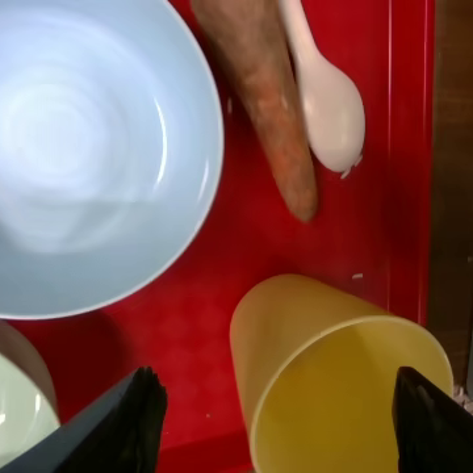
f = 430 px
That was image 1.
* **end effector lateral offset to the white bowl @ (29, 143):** left by 99 mm
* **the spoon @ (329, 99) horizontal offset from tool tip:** right by 23 mm
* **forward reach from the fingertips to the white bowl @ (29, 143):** 96 mm
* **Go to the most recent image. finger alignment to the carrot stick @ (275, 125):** left by 1 mm / up by 35 mm
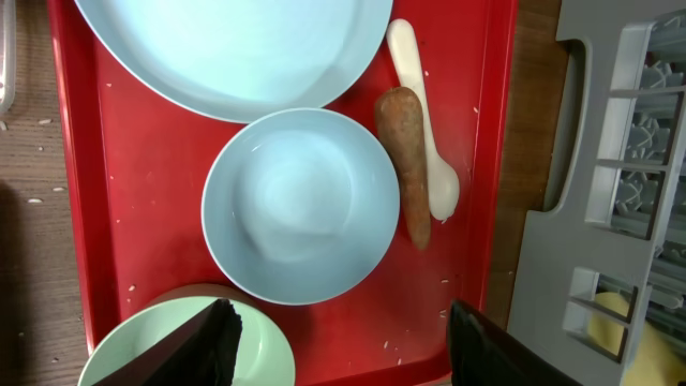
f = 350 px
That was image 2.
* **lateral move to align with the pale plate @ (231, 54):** left by 71 mm
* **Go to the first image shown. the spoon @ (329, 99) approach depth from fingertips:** 131 mm
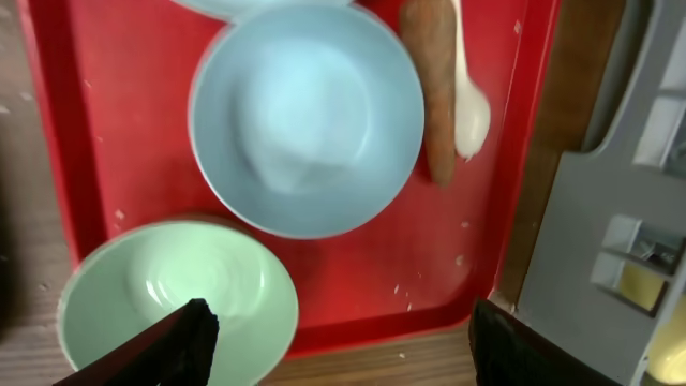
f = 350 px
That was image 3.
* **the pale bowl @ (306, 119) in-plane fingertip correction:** left by 23 mm / up by 18 mm
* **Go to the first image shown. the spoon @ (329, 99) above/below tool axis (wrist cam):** up by 43 mm
